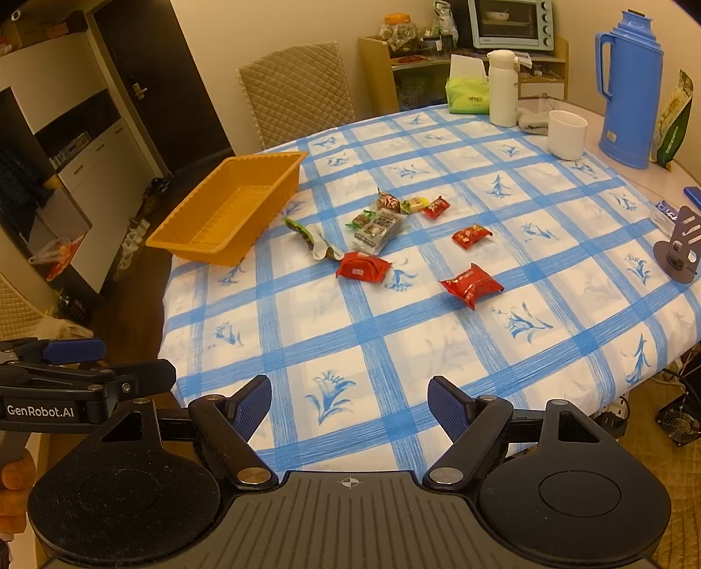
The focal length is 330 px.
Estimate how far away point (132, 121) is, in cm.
223.3
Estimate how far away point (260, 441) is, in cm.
31.2
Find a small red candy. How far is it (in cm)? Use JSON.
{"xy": [471, 235], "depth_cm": 40.3}
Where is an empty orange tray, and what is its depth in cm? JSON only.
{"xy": [232, 210], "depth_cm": 60.6}
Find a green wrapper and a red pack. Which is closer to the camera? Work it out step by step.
Green wrapper: pixel (307, 234), depth ≈ 45.7 cm
Red pack: pixel (362, 266), depth ≈ 40.4 cm
Comparison: 40.4 < 45.7
Closer: red pack
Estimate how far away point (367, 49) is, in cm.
108.7
